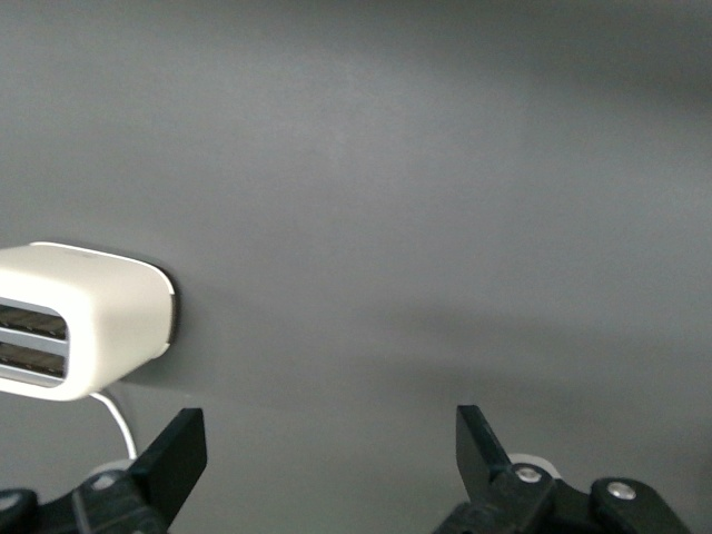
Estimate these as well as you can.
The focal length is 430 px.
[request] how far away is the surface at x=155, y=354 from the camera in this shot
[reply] 57.4cm.
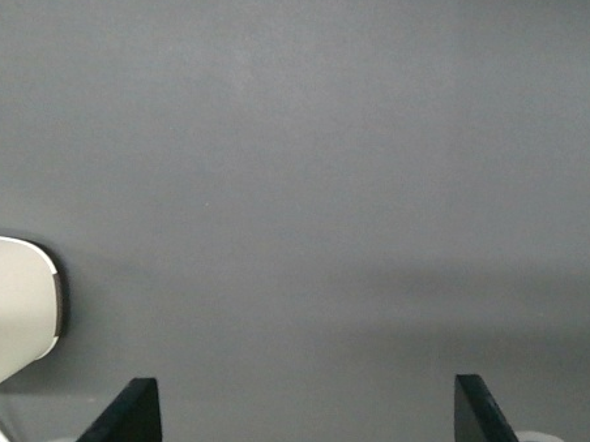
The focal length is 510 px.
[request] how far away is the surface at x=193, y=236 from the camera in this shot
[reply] 54.9cm.
